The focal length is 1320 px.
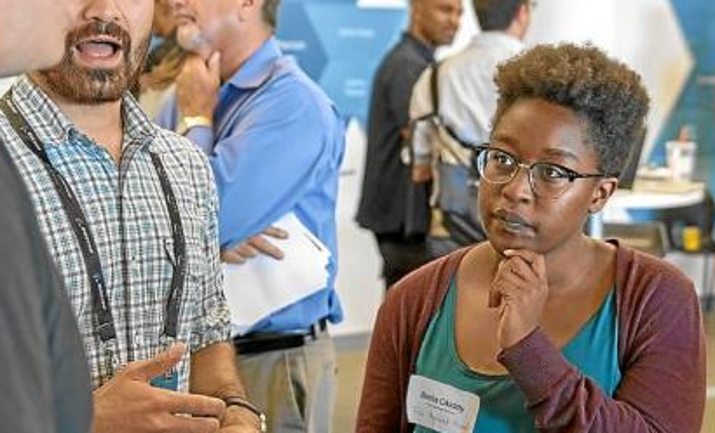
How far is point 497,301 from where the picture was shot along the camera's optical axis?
1.83 m

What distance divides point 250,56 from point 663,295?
168 centimetres

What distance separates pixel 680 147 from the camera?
6.94m

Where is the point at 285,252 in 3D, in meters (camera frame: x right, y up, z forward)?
(-0.17, -0.08, 3.02)

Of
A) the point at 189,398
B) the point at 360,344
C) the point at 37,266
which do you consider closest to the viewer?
the point at 37,266

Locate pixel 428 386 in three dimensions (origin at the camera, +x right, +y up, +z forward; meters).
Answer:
(0.10, -0.24, 1.82)

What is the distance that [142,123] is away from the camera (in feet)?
6.65

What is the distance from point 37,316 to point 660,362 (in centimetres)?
113

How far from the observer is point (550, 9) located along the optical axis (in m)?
7.11

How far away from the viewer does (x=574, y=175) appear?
1.96 metres

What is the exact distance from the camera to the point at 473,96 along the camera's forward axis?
497 cm

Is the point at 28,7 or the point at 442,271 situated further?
the point at 442,271

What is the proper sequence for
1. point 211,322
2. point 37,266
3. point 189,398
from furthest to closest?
1. point 211,322
2. point 189,398
3. point 37,266

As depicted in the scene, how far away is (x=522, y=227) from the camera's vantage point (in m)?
1.94

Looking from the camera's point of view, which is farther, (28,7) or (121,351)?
(121,351)

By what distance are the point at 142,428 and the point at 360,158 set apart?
5324 mm

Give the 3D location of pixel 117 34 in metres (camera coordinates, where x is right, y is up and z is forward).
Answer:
(-0.37, 0.28, 2.04)

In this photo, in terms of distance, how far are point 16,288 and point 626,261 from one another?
3.99 ft

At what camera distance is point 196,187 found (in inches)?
81.3

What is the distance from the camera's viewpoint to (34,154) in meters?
1.86

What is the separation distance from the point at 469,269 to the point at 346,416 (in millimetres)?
3893

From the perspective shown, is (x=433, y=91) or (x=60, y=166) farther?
(x=433, y=91)

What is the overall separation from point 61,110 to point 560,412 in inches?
33.1
